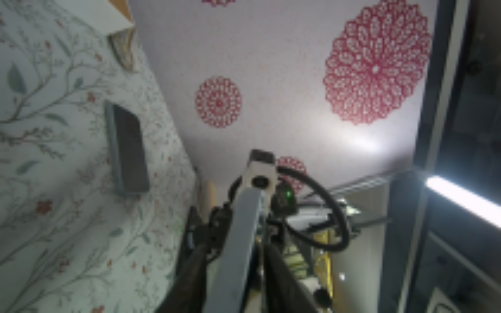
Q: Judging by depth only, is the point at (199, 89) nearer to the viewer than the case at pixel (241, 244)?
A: nope
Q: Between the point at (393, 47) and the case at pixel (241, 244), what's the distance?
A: ~0.863 metres
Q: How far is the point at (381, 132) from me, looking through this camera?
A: ~0.747 metres
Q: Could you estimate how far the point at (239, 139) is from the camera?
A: ~0.710 metres
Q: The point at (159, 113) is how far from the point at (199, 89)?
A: ~0.188 metres
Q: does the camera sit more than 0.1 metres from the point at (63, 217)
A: yep
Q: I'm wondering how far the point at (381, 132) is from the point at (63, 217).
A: ~0.996 metres
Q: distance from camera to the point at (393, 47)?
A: ~0.616 metres
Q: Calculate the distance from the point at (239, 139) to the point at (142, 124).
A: ~0.383 metres
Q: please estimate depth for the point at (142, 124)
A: ~0.397 metres
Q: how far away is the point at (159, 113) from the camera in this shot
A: ~0.500 metres
